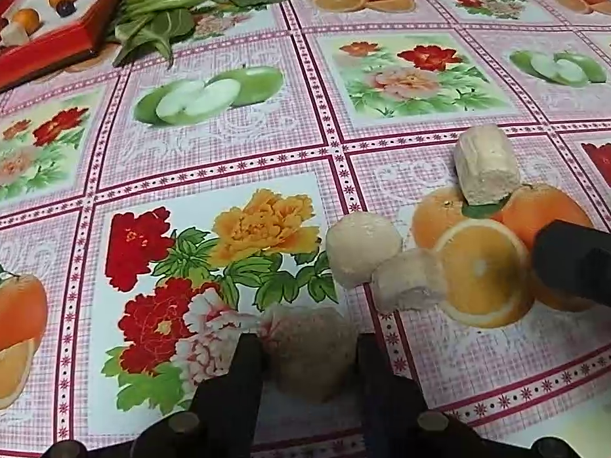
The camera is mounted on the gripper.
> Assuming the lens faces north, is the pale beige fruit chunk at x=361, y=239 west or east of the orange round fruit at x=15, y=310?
east
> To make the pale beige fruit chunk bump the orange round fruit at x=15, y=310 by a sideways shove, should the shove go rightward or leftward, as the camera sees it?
leftward
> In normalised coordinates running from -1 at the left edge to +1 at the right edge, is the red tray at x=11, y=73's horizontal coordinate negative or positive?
negative
